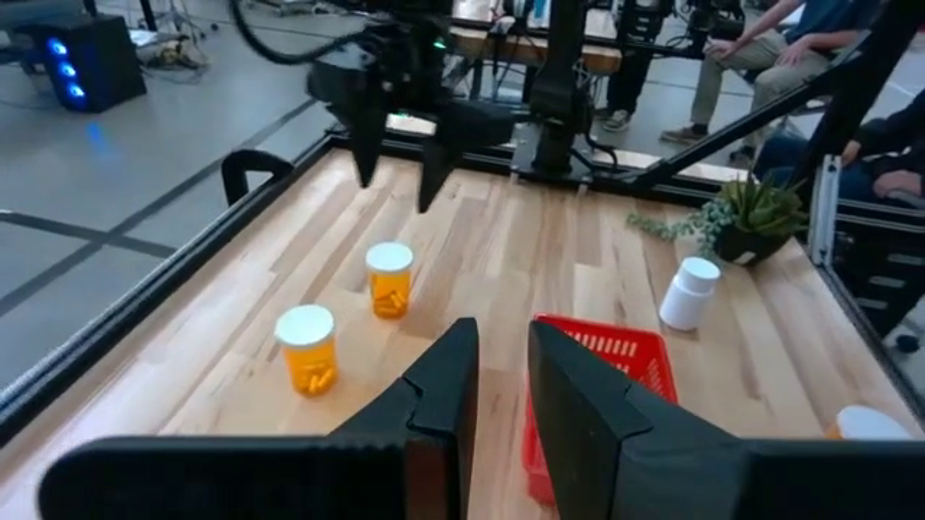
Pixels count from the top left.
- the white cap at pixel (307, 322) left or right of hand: left
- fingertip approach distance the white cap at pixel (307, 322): 9.2 inches
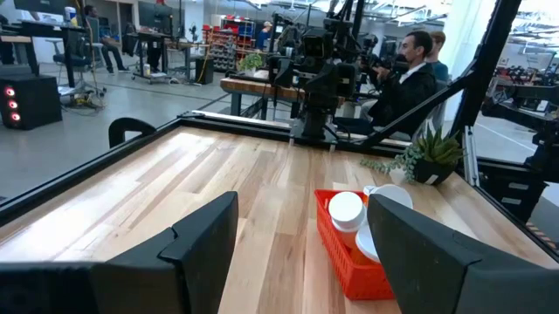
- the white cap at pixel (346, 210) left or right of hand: right
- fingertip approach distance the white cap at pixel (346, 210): 6.5 inches
